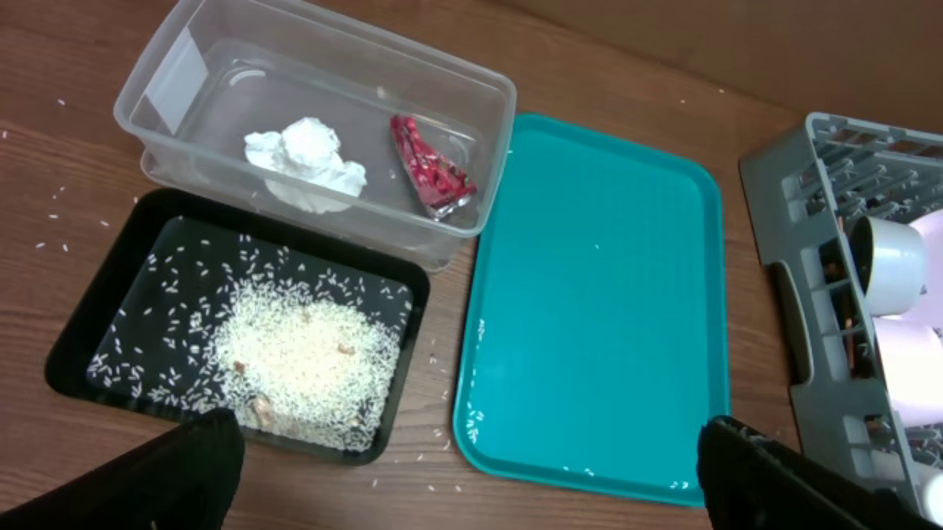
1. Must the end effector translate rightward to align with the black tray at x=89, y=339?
No
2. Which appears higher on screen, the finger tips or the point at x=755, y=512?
The finger tips
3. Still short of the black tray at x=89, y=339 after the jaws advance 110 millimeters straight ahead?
Yes
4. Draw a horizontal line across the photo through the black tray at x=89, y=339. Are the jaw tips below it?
Yes
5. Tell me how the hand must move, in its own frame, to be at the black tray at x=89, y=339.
316 millimeters left, 153 millimeters down, 252 millimeters forward
